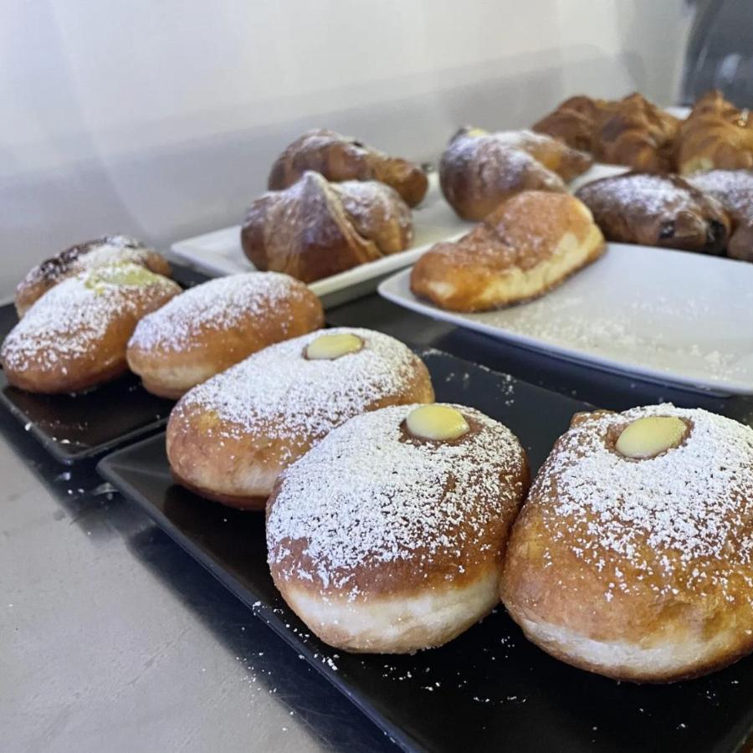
Measured point to point, the black rectangular serving tray at 495,653 and the croissant at 324,227 are 36.9cm apart.
The croissant at 324,227 lies at roughly 67.7cm from the camera.
The black rectangular serving tray at 495,653 has a depth from the camera of 37.0cm.
